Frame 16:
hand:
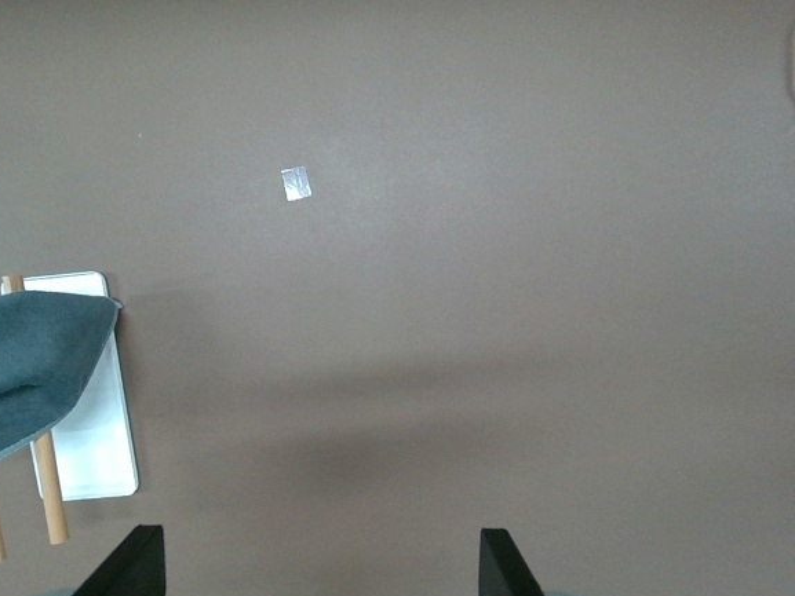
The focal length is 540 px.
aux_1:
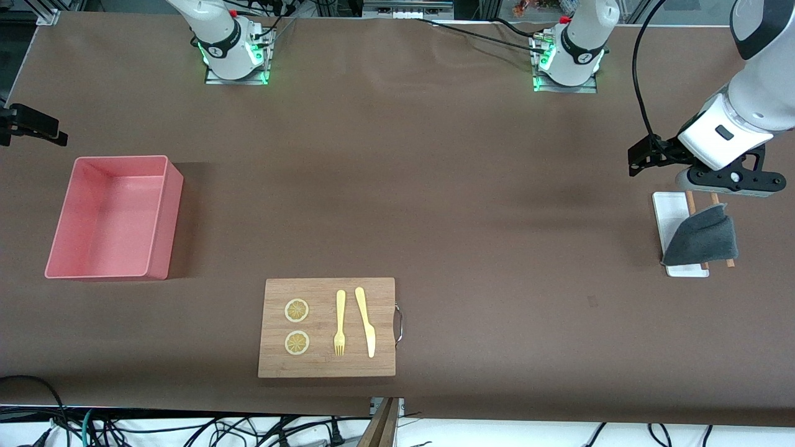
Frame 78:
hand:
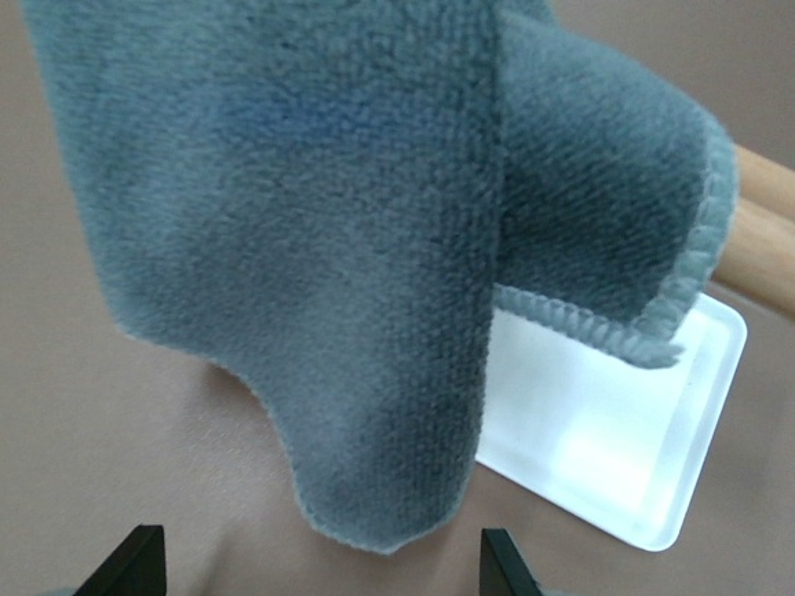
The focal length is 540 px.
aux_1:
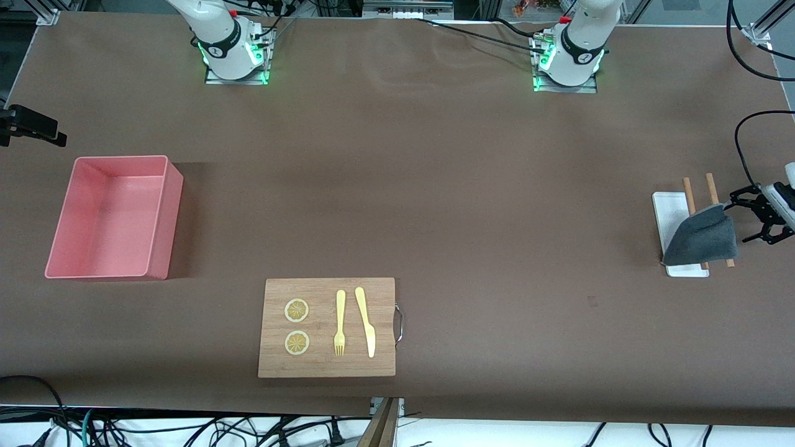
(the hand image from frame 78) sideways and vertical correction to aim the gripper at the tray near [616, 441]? right by 111 mm / up by 18 mm
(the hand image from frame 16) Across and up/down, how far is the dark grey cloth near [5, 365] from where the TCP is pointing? left by 275 mm / up by 16 mm
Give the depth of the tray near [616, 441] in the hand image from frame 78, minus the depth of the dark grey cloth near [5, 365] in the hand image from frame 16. -220 mm
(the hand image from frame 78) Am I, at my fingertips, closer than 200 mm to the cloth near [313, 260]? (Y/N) Y
